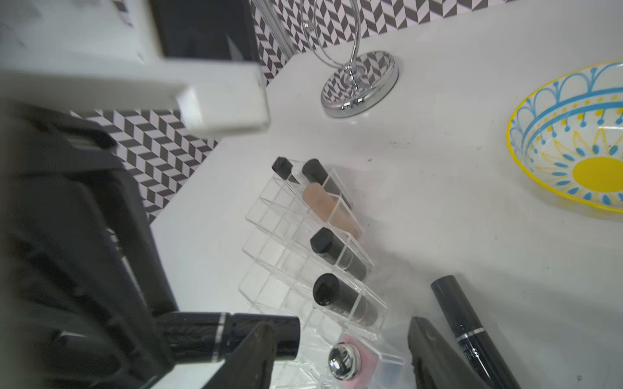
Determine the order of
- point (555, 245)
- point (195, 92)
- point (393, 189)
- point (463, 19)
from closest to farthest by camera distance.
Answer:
1. point (195, 92)
2. point (555, 245)
3. point (393, 189)
4. point (463, 19)

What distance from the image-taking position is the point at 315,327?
20.7 cm

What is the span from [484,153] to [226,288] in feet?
1.11

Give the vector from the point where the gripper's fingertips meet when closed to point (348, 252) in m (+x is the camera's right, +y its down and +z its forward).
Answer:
(0.012, -0.012, 0.092)

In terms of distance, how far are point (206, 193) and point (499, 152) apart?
487 millimetres

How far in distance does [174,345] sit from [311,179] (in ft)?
0.57

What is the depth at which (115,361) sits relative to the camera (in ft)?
0.27

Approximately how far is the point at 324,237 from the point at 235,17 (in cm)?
13.0

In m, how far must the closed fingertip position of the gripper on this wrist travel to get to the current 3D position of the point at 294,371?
0.14

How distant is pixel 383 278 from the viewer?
20.4cm

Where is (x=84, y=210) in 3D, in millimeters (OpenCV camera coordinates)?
(-79, 2, 70)

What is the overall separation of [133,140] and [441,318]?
64.9cm

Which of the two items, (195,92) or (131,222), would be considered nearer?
(195,92)

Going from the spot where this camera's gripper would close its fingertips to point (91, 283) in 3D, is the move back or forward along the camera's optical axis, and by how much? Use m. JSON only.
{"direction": "back", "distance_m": 0.026}

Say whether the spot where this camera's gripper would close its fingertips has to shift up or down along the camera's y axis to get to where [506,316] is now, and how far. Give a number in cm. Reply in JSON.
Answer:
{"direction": "down", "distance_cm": 2.3}

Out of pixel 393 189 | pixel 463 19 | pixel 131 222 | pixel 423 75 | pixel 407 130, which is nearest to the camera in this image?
pixel 131 222

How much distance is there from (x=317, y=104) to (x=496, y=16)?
1.009 feet

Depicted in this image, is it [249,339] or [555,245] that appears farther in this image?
[555,245]

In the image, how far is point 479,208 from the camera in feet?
0.65

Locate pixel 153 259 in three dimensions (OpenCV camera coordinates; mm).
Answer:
(-82, 24, 101)

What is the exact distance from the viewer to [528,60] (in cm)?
26.1

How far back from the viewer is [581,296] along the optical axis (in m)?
0.14

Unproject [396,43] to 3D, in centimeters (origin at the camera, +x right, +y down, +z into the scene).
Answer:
(12.9, -28.6, 41.3)

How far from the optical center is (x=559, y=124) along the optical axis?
17.7 cm

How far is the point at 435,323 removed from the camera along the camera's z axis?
0.17m

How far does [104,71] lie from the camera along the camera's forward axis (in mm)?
62
